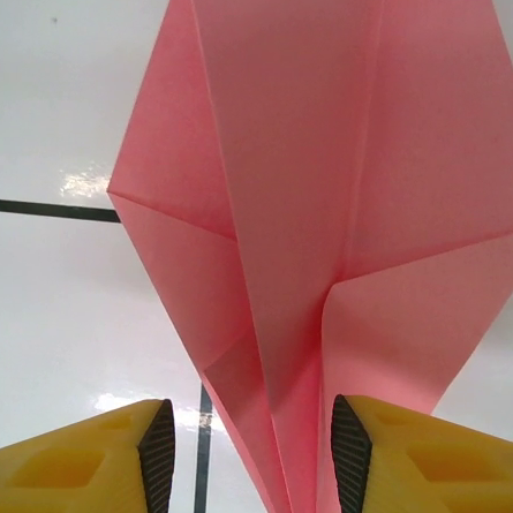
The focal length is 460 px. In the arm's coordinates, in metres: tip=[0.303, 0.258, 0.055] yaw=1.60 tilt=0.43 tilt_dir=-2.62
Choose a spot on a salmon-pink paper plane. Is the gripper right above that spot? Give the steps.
Salmon-pink paper plane: pixel (385, 236)
Going straight down, the gripper lands at: (283, 355)
Error right in the picture: about 0.029 m
Error up in the picture: about 0.035 m
Picture right, in the arm's axes = (cos(yaw), sin(yaw)) = (cos(1.60), sin(1.60)) = (-0.029, 1.000)
Picture up, in the arm's axes = (-sin(yaw), cos(yaw)) = (-1.000, -0.029)
Move = error right * picture right + error up * picture up = 0.029 * (-0.029, 1.000) + 0.035 * (-1.000, -0.029) = (-0.036, 0.028) m
New position = tip + move = (0.303, 0.258) + (-0.036, 0.028) = (0.267, 0.286) m
Length of the move = sqrt((-0.036)^2 + 0.028^2) = 0.046 m
Lined up (within 0.02 m)? 0.046 >= 0.02, so no
